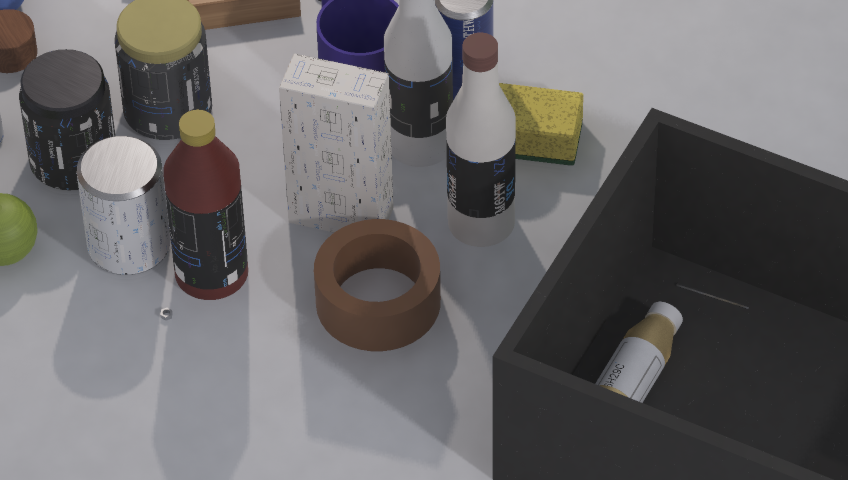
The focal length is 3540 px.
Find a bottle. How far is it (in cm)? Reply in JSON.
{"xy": [205, 211], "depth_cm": 301.5}
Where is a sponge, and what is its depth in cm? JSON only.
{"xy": [545, 123], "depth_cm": 317.9}
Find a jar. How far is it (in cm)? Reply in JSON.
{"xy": [63, 113], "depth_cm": 310.8}
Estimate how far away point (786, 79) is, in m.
3.263
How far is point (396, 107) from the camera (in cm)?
315.1
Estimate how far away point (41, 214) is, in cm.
317.4
